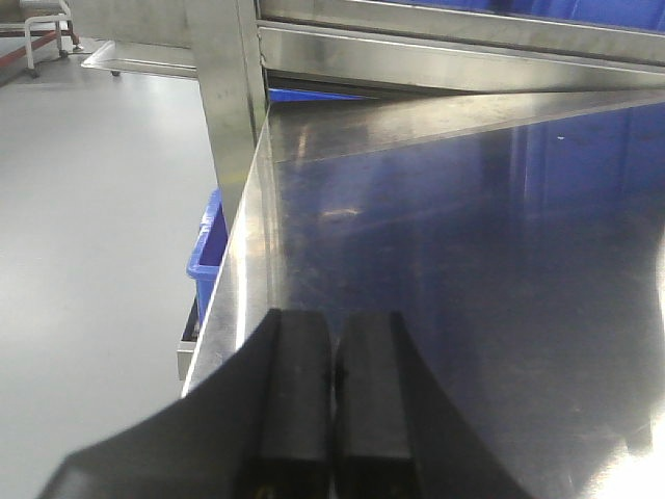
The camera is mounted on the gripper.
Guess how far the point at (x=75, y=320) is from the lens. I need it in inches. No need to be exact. Around 57 in.
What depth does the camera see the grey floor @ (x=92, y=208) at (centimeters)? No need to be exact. Around 195 cm.
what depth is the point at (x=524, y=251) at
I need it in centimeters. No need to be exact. Around 33 cm.
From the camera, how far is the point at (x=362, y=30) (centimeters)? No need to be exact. Around 56 cm.
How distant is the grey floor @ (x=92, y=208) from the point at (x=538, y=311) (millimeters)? Around 1946 mm.
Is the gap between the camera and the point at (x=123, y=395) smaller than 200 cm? Yes.
